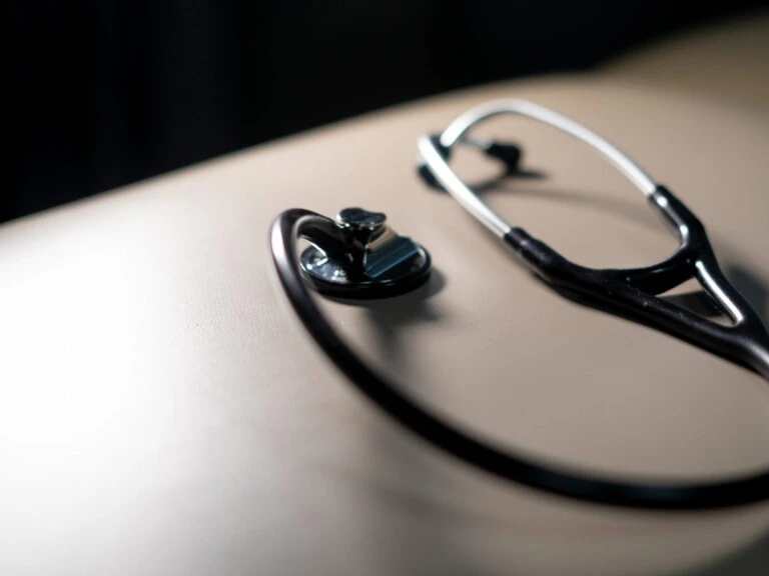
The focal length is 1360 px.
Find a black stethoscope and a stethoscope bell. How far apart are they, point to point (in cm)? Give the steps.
Black stethoscope: pixel (615, 292), depth ≈ 45.6 cm
Stethoscope bell: pixel (363, 258), depth ≈ 47.0 cm
Difference in the image plane ≈ 8.7 cm
Depth difference = 47.0 − 45.6 = 1.4 cm
Distance = √(difference in the image plane² + depth difference²) = √(8.7² + 1.4²) = 8.8 cm
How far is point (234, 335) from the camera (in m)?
0.44
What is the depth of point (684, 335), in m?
0.44
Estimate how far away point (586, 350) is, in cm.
44.2
